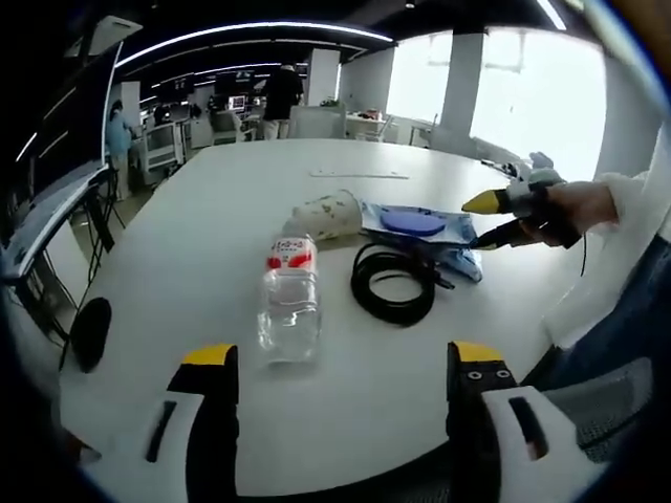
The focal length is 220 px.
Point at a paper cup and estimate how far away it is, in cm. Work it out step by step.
Pixel: (327, 214)
Edge pixels: (293, 222), (361, 209)
Size in pixels = sqrt((361 - 293)^2 + (222 - 209)^2) = 69 px
Real size ≈ 9.4 cm
Distance = focal length * real size / size in pixels = 220 * 9.4 / 69 = 30.0 cm
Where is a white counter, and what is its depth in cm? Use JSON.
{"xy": [211, 209], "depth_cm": 37.4}
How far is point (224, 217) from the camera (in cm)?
35.4
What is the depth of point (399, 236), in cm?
31.4
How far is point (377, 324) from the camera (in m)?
0.217
